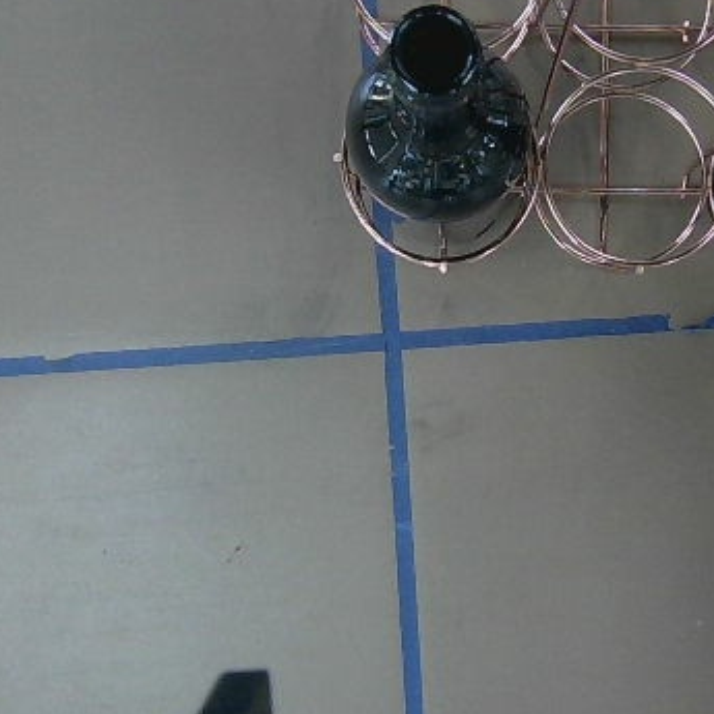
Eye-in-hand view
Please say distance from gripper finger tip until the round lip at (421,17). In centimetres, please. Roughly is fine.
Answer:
19
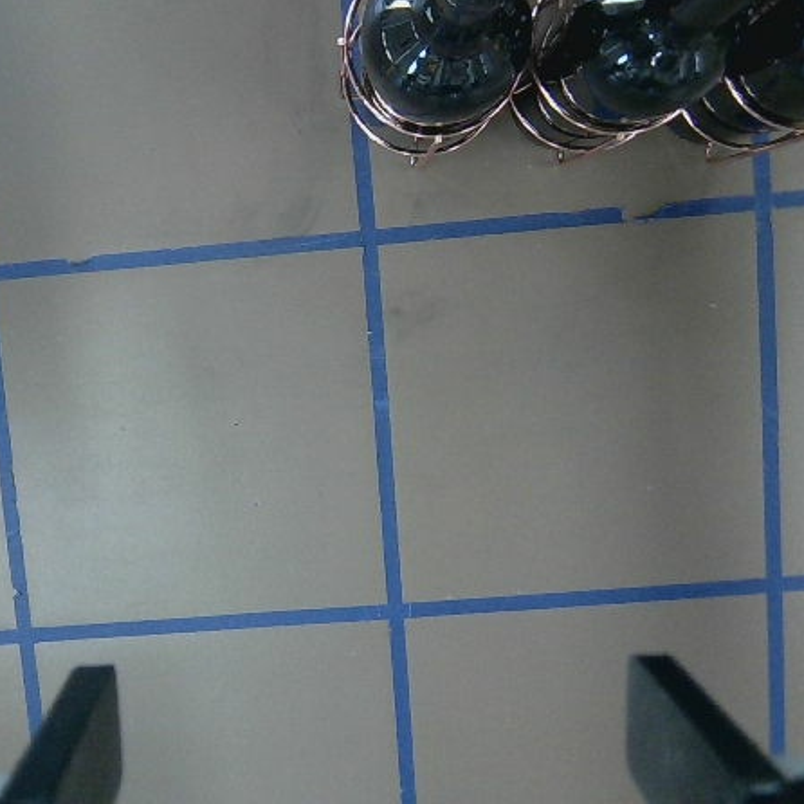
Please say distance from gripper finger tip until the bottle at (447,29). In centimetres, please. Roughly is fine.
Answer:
26
